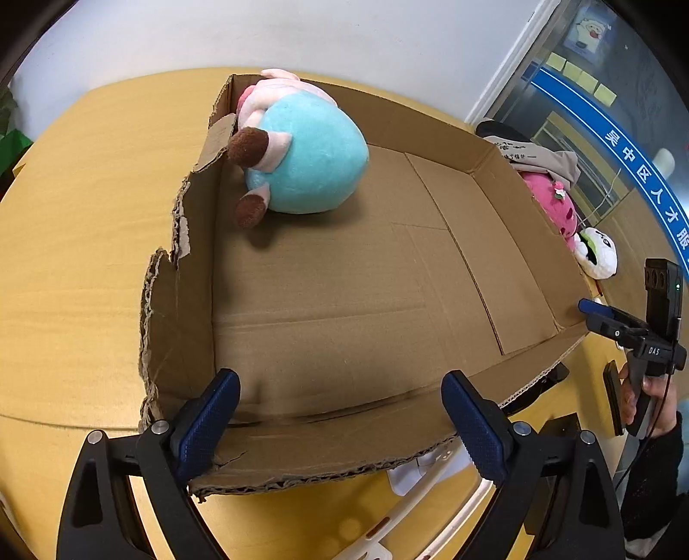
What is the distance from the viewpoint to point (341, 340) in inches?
7.07

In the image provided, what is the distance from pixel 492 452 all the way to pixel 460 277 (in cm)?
22.4

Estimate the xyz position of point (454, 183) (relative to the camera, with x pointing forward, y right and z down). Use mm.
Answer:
(370, 183, -182)

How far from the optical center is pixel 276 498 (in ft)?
0.403

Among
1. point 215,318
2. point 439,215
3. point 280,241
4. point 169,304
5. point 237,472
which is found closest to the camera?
point 237,472

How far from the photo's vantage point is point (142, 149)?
0.730ft

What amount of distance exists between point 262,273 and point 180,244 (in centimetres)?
8.0

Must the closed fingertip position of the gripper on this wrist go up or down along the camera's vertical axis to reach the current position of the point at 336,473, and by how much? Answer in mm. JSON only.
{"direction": "down", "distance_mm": 25}

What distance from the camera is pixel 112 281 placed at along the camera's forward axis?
14.8 centimetres

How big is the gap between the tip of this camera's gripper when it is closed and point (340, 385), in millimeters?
40

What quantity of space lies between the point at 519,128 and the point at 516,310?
3.143 feet

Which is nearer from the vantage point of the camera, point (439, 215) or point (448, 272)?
point (448, 272)

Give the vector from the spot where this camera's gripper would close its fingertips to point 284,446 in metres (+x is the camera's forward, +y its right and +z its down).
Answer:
(-0.028, -0.024, 0.032)

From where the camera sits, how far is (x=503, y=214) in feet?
1.236

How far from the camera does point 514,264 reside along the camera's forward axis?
1.064ft

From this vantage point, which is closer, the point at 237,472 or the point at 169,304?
the point at 237,472

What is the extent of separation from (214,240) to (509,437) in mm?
207

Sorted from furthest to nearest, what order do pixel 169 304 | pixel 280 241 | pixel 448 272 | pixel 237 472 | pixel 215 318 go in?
pixel 448 272 → pixel 280 241 → pixel 215 318 → pixel 169 304 → pixel 237 472

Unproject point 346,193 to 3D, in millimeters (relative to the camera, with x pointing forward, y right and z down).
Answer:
(189, 5, -78)

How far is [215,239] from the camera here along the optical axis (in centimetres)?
18.1

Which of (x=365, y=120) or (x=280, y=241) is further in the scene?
(x=365, y=120)

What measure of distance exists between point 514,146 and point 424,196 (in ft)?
1.600

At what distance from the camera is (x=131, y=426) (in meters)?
0.112

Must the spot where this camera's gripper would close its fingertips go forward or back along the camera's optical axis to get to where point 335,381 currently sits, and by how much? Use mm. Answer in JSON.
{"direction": "forward", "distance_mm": 34}

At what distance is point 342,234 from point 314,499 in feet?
0.675

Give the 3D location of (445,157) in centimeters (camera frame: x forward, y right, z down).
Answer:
(37.6, 17.6, -23.5)

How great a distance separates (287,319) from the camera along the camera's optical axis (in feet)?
0.570
